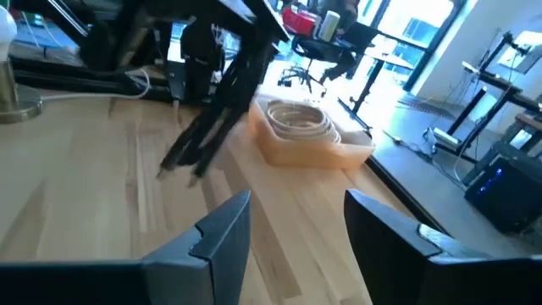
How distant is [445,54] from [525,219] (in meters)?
3.124

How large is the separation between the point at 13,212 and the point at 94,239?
9.1cm

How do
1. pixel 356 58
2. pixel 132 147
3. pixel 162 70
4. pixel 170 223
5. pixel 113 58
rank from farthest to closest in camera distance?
pixel 356 58 > pixel 162 70 > pixel 132 147 > pixel 170 223 > pixel 113 58

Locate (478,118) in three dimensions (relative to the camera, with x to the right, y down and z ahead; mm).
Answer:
(2458, -414, 3318)

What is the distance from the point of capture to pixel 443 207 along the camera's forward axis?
2.383 metres

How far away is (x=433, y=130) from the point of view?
3415mm

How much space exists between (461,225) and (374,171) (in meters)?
2.109

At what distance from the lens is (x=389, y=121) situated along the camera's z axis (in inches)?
145.84

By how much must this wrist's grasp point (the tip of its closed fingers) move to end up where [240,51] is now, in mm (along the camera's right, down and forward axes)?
(-35, -87, 78)

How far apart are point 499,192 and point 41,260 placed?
309.6 centimetres

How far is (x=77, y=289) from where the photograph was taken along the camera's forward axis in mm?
34

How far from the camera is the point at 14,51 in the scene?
504 mm

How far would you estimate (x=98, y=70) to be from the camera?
0.176 m

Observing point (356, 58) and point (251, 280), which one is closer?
point (251, 280)

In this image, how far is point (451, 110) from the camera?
4504 millimetres

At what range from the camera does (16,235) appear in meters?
0.281

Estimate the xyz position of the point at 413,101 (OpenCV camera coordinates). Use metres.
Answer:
(2.413, -0.900, 4.838)

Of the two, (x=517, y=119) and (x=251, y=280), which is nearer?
(x=251, y=280)

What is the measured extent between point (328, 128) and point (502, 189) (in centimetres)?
267.2

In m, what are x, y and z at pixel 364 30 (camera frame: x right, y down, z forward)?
(0.873, -1.213, 2.734)

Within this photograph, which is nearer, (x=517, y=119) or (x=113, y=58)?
(x=113, y=58)

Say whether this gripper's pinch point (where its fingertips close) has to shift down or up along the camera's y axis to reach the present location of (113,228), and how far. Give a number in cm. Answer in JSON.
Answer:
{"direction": "down", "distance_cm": 7.2}

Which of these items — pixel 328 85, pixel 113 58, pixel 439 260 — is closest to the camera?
pixel 439 260

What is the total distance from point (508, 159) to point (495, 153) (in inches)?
8.85

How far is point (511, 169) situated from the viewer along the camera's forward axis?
2363 mm

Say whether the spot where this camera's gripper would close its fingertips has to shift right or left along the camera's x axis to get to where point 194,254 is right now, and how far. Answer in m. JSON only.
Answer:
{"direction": "left", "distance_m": 0.028}

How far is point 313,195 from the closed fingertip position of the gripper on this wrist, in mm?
400
